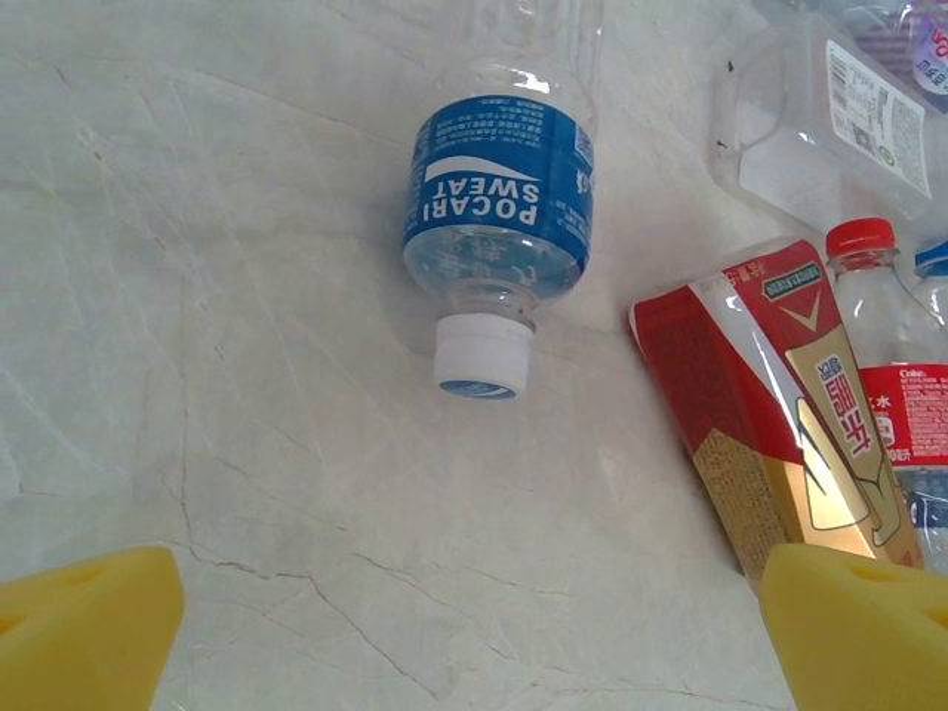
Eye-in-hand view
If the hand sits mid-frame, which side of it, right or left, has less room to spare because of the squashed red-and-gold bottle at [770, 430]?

Right.

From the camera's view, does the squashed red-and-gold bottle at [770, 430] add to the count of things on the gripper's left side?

No.

